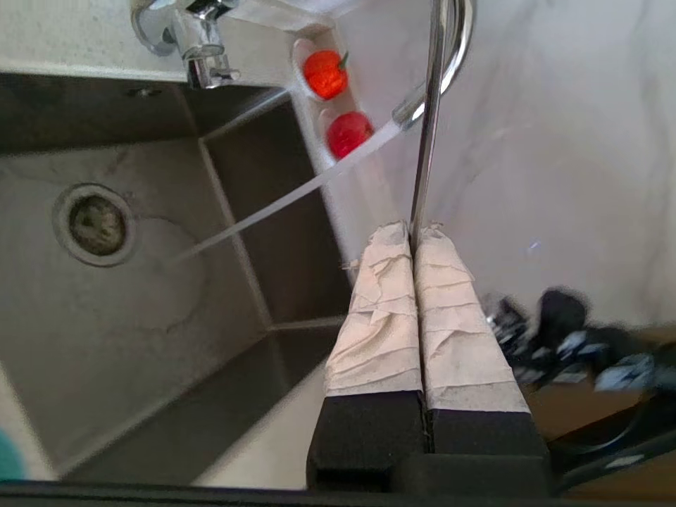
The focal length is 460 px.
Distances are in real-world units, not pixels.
- What's the straight distance from the spot at x=326, y=307 over to the spot at x=31, y=334?
- About 44.2 cm.
- Of the spot at x=326, y=307 and the spot at x=31, y=334, which sits deeper in the scene?
- My answer is the spot at x=326, y=307.
- Is the spot at x=7, y=410 further away from the camera than the spot at x=205, y=429? Return a boolean.
- False
- Tell me the distance between the camera and the spot at x=636, y=51.
- I'd say 62.2 cm.
- Could you estimate how far the spot at x=581, y=222 is from the camera?
- Roughly 71.1 cm.
- What depth does the camera see the spot at x=117, y=362 at?
- Its depth is about 65.8 cm.
